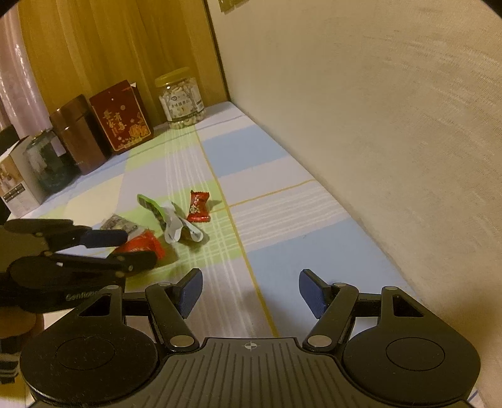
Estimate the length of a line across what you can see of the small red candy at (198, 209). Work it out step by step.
Real size ≈ 3.8 cm
Opposite edges: (198, 191), (198, 222)
Size in pixels = 222 - 191 = 31 px
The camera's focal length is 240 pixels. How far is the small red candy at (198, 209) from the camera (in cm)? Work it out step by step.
Depth = focal length · real size / size in pixels = 240 · 3.8 / 31 = 29.4 cm
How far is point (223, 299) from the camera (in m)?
0.199
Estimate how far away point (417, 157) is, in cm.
12.4
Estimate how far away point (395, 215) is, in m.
0.169
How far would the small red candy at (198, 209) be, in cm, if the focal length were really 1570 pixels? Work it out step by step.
Depth = focal length · real size / size in pixels = 1570 · 3.8 / 31 = 192.5 cm
